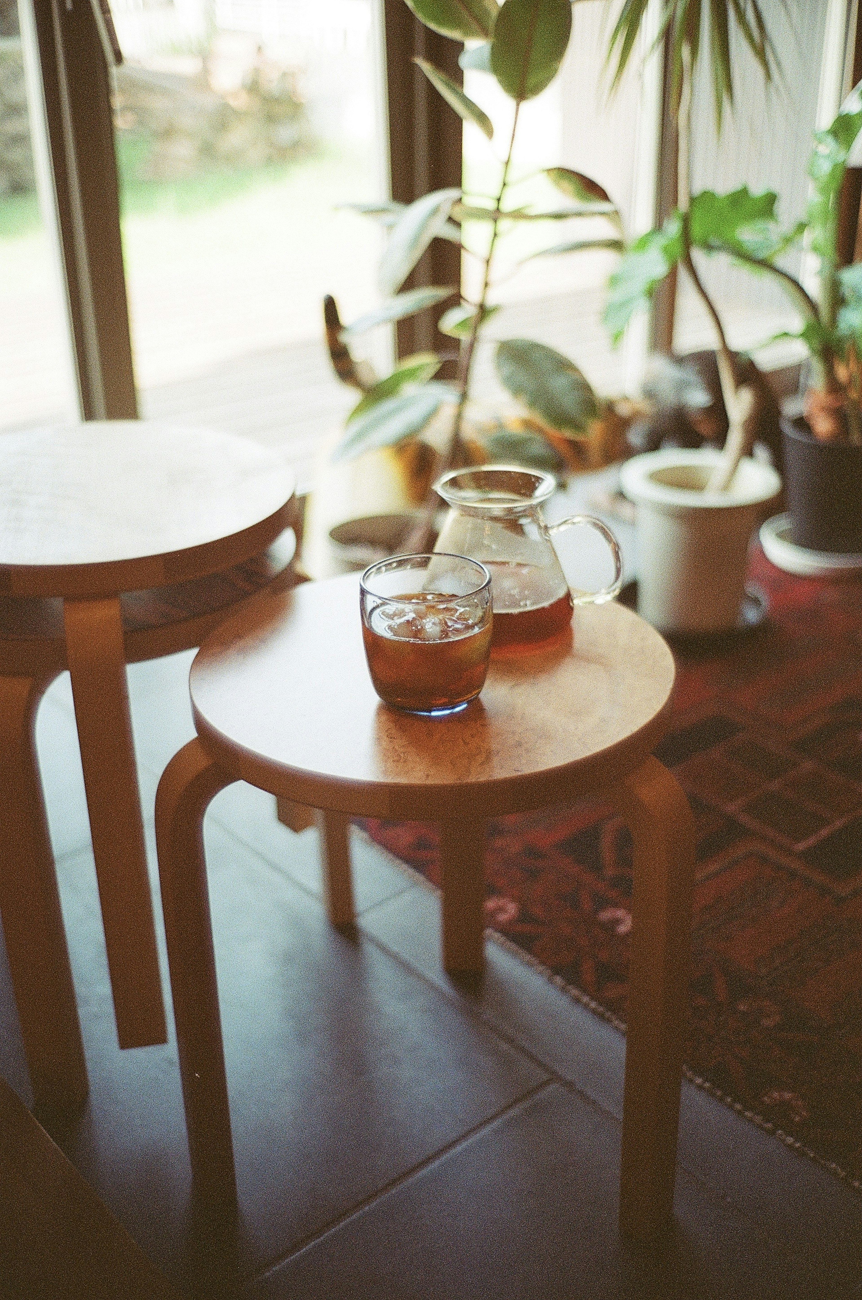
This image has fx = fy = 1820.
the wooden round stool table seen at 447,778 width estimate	0.40 m
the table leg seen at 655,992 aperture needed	0.04 m
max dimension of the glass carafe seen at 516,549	0.15 m
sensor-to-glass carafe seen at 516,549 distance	1.43 m
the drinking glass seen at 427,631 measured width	0.09 m
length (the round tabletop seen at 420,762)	0.35 m
